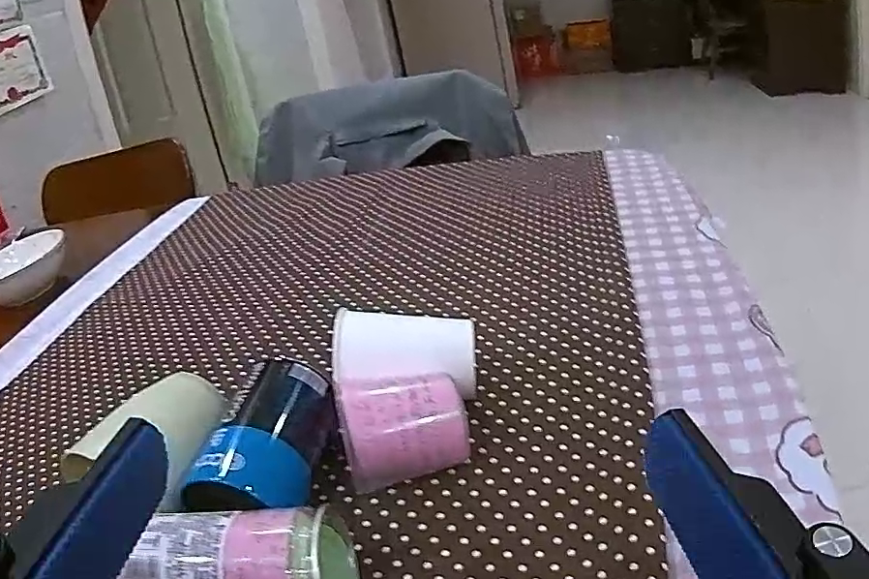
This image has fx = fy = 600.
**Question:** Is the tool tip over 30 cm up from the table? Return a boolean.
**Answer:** False

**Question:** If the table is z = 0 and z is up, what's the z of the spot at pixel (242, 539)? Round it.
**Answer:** Roughly 7 cm

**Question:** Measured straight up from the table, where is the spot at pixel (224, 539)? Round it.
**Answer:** Roughly 7 cm

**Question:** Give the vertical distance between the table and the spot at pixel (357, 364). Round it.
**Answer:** Roughly 6 cm

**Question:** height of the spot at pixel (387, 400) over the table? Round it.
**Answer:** Roughly 6 cm

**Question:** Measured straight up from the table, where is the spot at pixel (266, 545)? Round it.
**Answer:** Roughly 6 cm

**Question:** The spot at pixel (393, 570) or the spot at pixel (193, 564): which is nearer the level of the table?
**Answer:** The spot at pixel (393, 570)

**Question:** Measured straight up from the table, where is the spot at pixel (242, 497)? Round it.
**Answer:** Roughly 5 cm

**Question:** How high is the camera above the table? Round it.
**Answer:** Roughly 26 cm

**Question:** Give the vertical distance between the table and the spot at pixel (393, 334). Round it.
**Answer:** Roughly 6 cm

